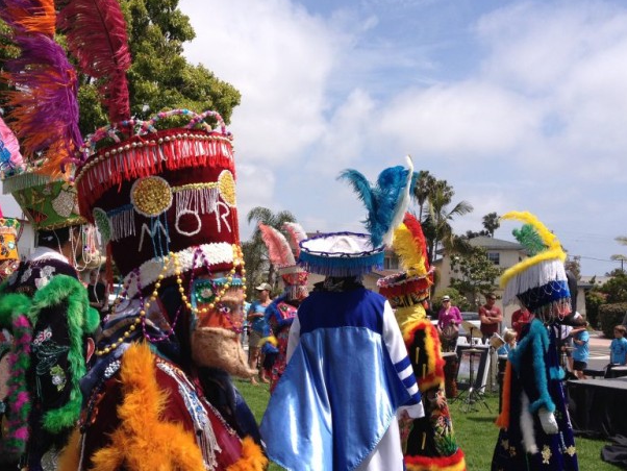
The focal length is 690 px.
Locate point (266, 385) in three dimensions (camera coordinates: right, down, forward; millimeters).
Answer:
(-1100, 3463, 15858)

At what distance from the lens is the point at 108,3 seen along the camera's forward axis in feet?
8.40

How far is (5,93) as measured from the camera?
2780 mm

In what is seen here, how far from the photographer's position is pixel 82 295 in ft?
11.2

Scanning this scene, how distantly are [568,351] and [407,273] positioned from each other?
641 centimetres

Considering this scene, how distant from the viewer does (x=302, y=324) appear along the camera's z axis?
15.3 feet

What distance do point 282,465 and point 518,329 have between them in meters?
3.65

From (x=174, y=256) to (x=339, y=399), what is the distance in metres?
2.32

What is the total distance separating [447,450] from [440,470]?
0.73 feet

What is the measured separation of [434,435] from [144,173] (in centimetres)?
584

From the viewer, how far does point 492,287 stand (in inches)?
1650

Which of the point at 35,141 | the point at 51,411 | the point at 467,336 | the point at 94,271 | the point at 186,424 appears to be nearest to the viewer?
the point at 186,424

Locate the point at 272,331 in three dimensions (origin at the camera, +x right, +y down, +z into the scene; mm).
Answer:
(-682, 1595, 11329)

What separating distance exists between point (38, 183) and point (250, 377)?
5.82 feet

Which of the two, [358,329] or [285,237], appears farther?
[285,237]

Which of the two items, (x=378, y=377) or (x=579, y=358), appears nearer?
(x=378, y=377)

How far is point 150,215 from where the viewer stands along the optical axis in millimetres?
2332

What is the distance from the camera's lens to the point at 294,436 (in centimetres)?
409

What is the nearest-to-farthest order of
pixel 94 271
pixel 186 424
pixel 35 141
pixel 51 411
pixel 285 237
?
pixel 186 424 < pixel 35 141 < pixel 51 411 < pixel 94 271 < pixel 285 237

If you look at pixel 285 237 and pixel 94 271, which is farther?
pixel 285 237

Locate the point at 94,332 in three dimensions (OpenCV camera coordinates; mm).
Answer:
(-1116, 496, 3465)

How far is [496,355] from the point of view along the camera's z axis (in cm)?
1458

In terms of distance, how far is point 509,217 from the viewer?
22.6ft
